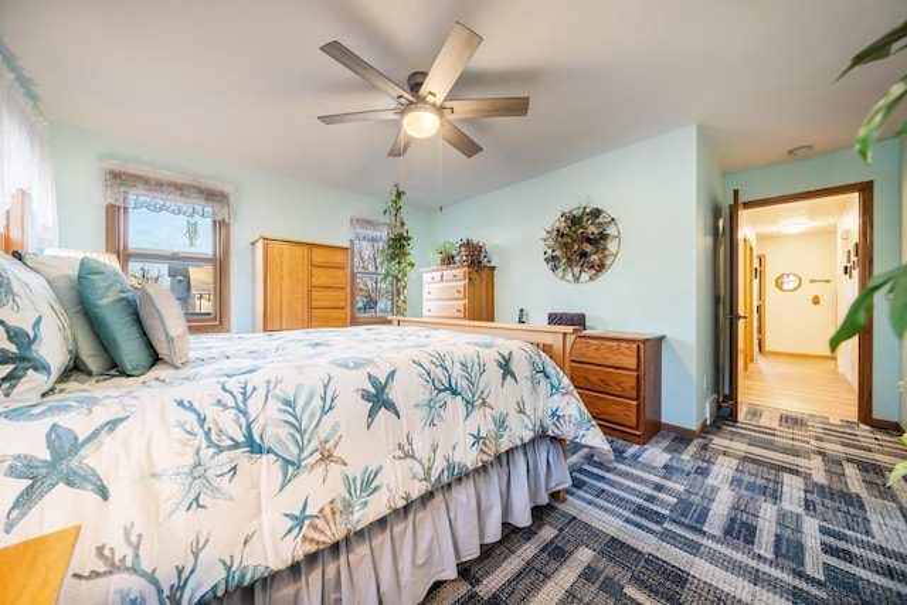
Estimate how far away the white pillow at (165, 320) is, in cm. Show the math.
Endpoints: (147, 282), (179, 367)
True size ≈ 30.4 cm
Apparent size = sqrt((179 - 147)^2 + (367 - 282)^2) = 91 px
Focal length ≈ 330 px
Depth = focal length * true size / apparent size = 330 * 30.4 / 91 = 110.2 cm
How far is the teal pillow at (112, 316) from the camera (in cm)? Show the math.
Endpoints: (89, 257), (137, 376)
True size ≈ 40.1 cm
Apparent size = sqrt((137 - 89)^2 + (376 - 257)^2) = 128 px
Depth = focal length * true size / apparent size = 330 * 40.1 / 128 = 103.4 cm
